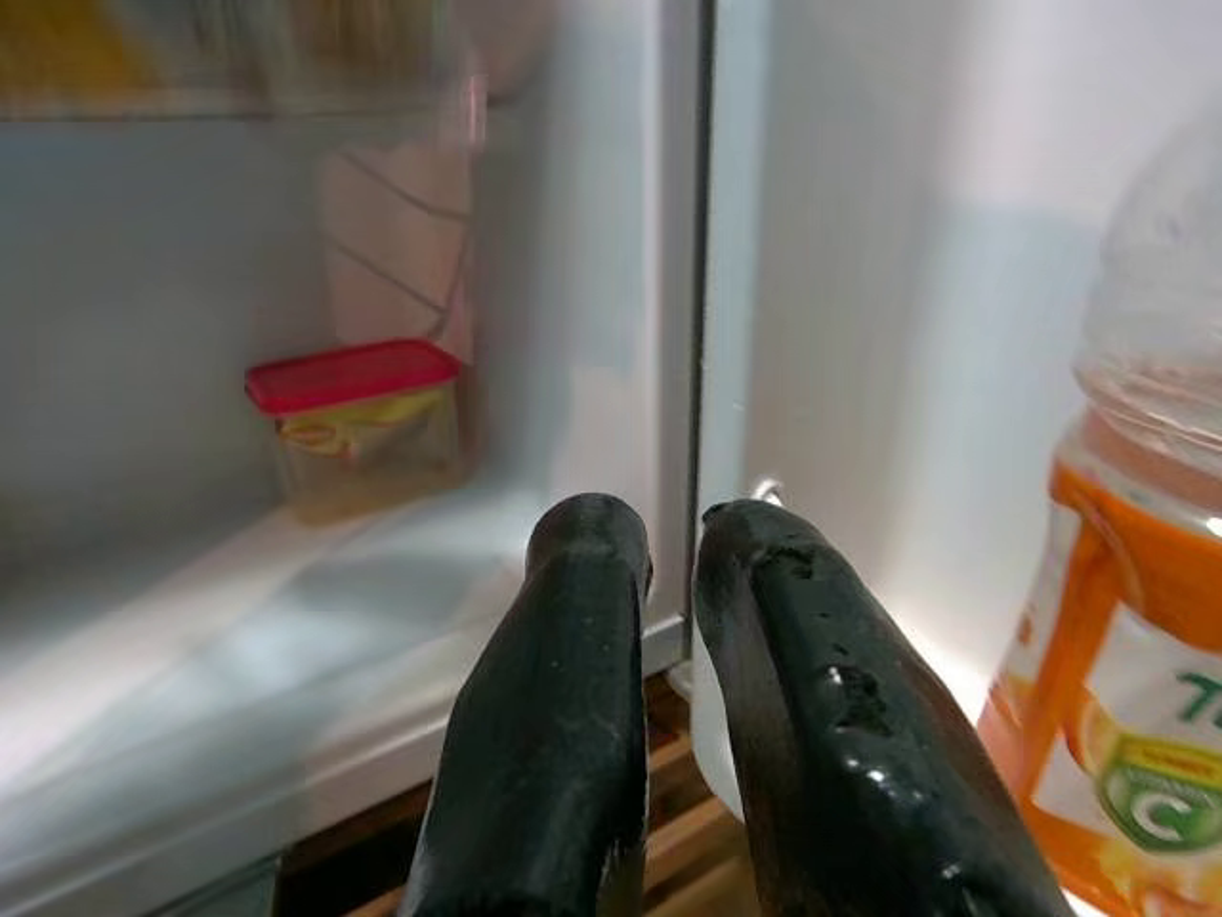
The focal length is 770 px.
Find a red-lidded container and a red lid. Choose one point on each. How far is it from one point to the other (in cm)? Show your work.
Red-lidded container: pixel (363, 415), depth: about 38.8 cm
Red lid: pixel (350, 373), depth: about 39.3 cm
Gap across the image: about 2.3 cm
Depth gap = 39.3 - 38.8 = 0.5 cm
Distance = sqrt(gap across the image^2 + depth gap^2) = sqrt(2.3^2 + 0.5^2) = 2.4 cm
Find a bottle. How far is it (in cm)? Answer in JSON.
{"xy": [1100, 721], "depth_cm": 13.0}
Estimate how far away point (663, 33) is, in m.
0.22
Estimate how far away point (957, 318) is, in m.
0.18
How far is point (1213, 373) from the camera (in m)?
0.11
